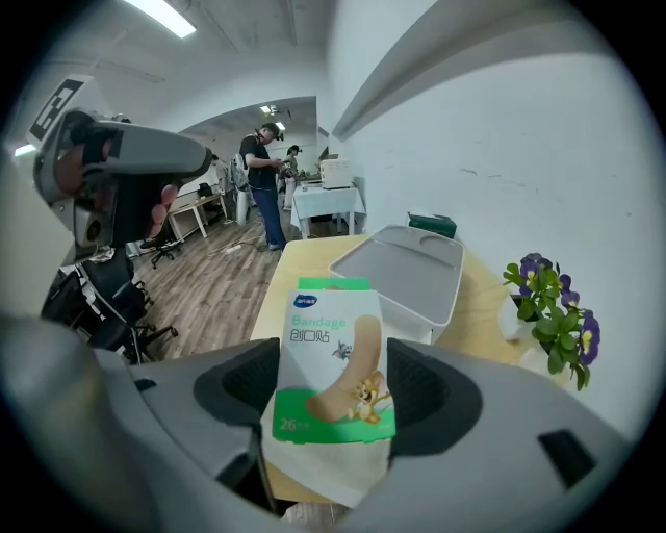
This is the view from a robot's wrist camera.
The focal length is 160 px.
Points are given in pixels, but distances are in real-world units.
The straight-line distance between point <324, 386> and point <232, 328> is 130.1 cm.
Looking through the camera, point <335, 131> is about 177.0 cm away.
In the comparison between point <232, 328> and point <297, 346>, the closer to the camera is point <297, 346>.
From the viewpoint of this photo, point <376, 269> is 25.7 cm away.
